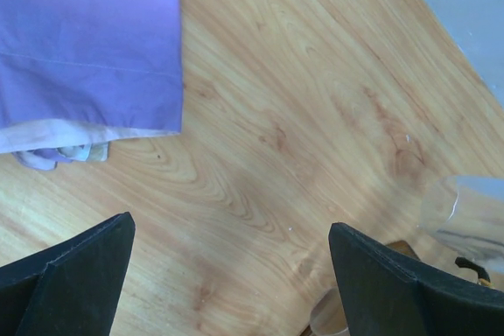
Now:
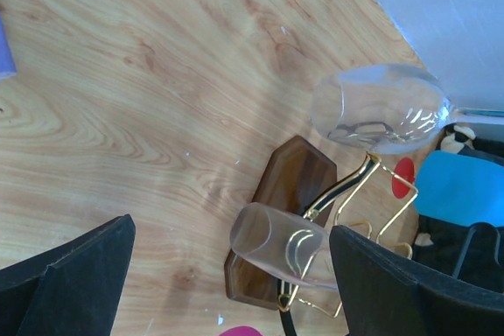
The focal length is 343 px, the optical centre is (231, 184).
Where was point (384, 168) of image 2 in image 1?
hidden
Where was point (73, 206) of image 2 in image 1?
[183, 245]
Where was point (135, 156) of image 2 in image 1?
[244, 218]
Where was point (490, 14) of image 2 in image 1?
out of view
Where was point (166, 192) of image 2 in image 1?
[261, 258]
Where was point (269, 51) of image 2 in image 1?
[389, 154]
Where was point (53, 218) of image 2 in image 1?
[165, 251]
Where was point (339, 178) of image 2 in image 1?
hidden
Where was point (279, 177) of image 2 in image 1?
hidden
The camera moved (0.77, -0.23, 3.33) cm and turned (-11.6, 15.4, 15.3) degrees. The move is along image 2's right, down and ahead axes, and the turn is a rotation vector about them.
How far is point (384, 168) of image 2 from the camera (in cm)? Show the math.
Match in image 1: hidden, so can't triangulate
Depth by eye ≈ 54.7 cm
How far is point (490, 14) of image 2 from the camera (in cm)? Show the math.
Match in image 1: out of view, so can't triangulate
Depth by eye ≈ 43.6 cm
